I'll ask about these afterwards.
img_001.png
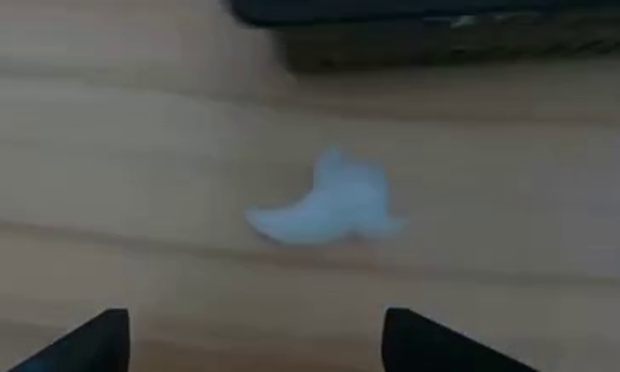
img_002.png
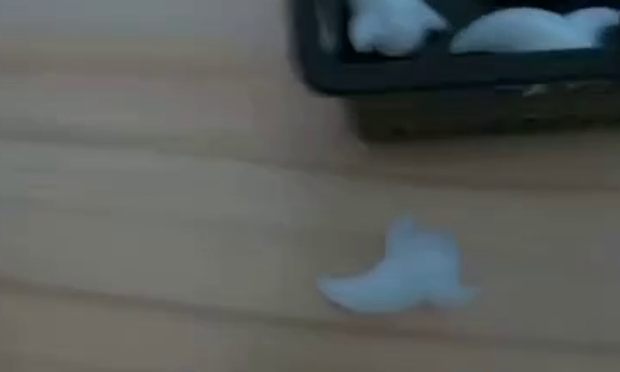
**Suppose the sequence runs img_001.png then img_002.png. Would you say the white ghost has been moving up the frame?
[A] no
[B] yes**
A

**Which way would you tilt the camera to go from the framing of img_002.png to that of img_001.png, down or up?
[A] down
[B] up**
A

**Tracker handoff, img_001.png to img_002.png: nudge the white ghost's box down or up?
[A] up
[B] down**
B

